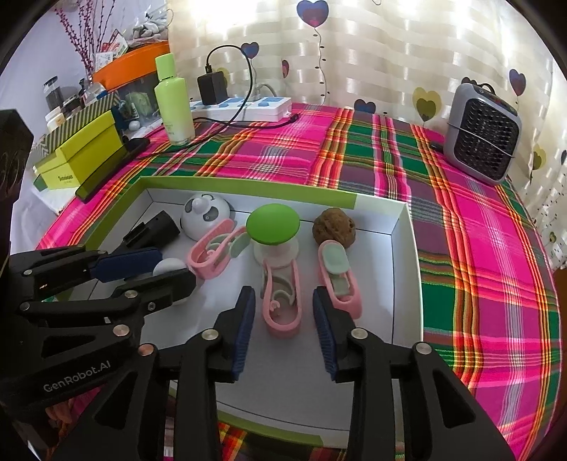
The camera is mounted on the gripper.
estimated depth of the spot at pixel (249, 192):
16.3 centimetres
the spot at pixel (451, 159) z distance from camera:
22.5 centimetres
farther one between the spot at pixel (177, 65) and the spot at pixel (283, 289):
the spot at pixel (177, 65)
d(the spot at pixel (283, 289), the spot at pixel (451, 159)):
29.6 centimetres
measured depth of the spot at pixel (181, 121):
27.0 centimetres
